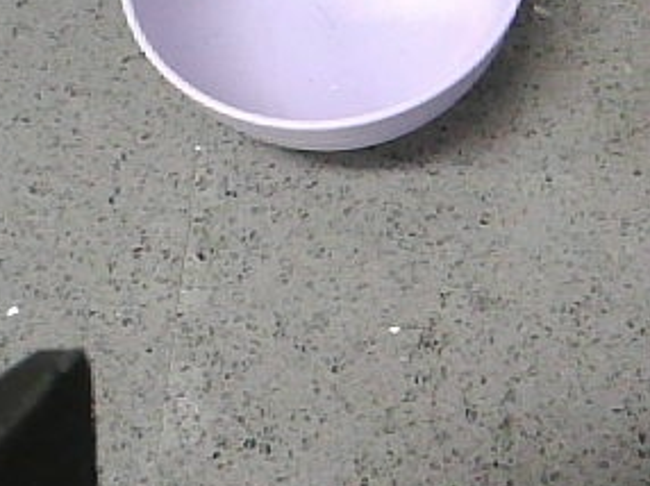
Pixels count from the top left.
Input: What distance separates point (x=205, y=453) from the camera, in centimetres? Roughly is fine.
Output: That's 36 centimetres.
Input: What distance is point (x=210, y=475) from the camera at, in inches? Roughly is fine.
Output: About 14 inches.
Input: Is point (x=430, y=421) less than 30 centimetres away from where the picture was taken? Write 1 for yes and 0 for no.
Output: 0
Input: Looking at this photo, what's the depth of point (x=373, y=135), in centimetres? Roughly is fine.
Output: About 35 centimetres.
